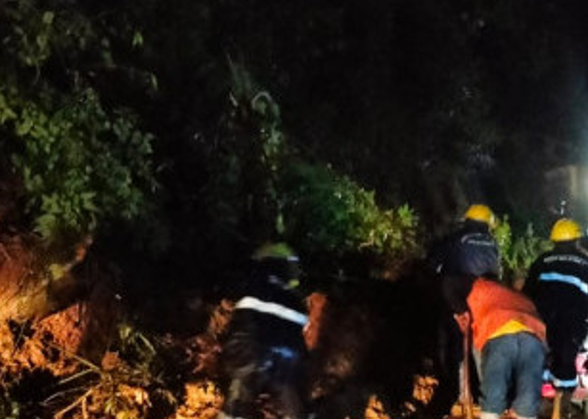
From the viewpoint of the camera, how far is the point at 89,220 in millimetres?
8783

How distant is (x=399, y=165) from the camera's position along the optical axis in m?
16.7

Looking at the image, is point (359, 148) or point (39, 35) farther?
point (359, 148)

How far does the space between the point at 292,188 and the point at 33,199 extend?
4117mm

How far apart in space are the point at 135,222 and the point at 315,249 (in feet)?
10.6

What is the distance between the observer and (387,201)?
52.1 ft

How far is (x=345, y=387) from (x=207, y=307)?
5.76 ft

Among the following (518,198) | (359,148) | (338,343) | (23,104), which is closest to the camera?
(23,104)

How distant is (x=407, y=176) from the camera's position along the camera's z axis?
56.7ft

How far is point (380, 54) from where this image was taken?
15241mm

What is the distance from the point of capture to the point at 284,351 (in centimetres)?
619

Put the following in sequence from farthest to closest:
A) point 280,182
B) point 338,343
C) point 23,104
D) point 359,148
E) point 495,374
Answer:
point 359,148 → point 280,182 → point 338,343 → point 23,104 → point 495,374

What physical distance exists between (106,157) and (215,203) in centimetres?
250

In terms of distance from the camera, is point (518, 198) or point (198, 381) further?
point (518, 198)

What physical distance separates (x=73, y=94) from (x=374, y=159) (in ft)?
25.8

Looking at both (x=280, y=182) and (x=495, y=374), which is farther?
(x=280, y=182)

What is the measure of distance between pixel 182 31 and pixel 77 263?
2644 millimetres

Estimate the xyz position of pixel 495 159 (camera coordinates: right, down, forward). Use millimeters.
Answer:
(4464, -1104, 23339)

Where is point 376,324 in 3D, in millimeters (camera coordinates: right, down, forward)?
(846, 1179, 10808)

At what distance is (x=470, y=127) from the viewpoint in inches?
706

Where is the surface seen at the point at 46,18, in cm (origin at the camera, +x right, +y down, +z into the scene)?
(-176, -137, 774)

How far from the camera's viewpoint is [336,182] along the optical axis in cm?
1265

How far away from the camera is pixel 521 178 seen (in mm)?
24423
